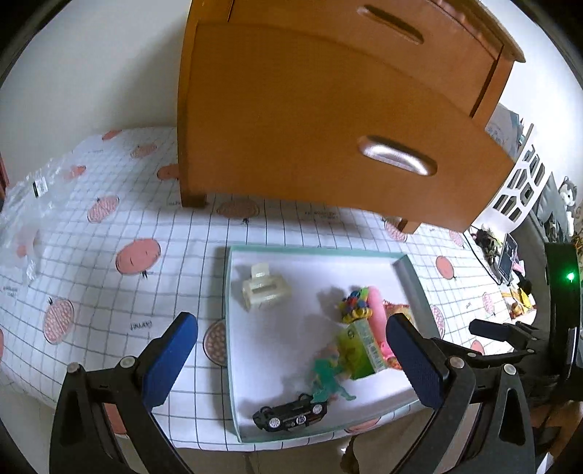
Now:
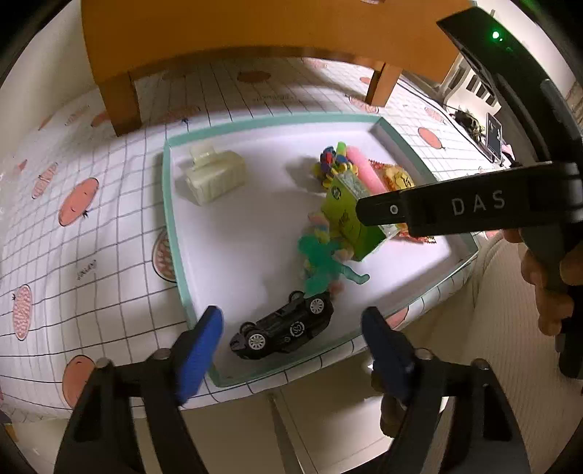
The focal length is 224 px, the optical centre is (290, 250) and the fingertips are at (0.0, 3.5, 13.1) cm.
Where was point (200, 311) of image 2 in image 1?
[236, 396]
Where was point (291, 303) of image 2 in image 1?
[299, 401]
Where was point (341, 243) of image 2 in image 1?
[344, 367]
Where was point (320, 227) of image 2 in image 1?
[332, 356]
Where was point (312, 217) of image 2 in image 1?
[329, 346]
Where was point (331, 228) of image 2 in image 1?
[340, 356]
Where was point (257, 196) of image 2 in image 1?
[292, 316]
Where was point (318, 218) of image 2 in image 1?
[333, 349]
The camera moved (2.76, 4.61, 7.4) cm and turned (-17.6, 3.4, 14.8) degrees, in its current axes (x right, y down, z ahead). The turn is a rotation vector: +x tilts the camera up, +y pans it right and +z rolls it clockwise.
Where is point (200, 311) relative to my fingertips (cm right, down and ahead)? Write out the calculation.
Match in image 1: (236, 396)
Lens distortion: too large to triangulate
Estimated depth ~ 15.3 cm
Right of the camera ~ -6.7 cm
Down from the camera ~ 4.5 cm
Offset = (right, down, depth) - fingertips = (-6.7, 4.5, 15.3) - (0.0, 3.5, 13.1) = (-6.7, 1.0, 2.2) cm
Between the fingers? no
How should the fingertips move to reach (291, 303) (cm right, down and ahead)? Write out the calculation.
Match in image 1: (299, 401)
Lens distortion: too large to triangulate
Estimated depth ~ 14.2 cm
Right of the camera = (x - centre x) * depth / focal length = (291 - 290) * 14.2 / 224 = 0.1 cm
Down from the camera = (y - centre y) * depth / focal length = (303 - 250) * 14.2 / 224 = 3.4 cm
Offset = (right, down, depth) - fingertips = (0.1, 3.4, 14.2) - (0.0, 3.5, 13.1) = (0.1, -0.1, 1.1) cm
Between the fingers? maybe
